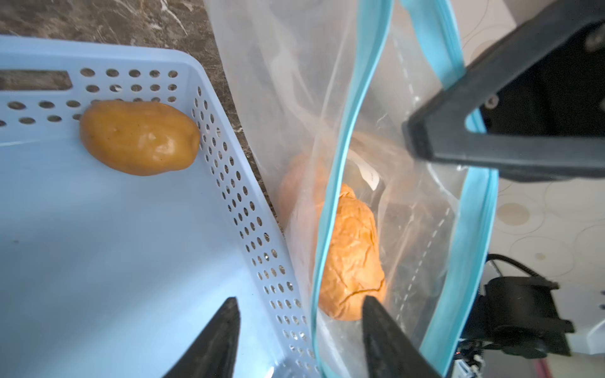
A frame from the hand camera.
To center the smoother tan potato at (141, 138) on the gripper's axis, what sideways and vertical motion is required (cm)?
left 13.6 and up 4.2
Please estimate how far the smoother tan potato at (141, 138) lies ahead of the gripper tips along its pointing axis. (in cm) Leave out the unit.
11.8
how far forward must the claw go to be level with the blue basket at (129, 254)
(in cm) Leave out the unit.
7.9
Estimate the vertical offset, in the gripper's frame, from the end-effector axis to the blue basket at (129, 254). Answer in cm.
down 4.4
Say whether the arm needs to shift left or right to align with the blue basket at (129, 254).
left
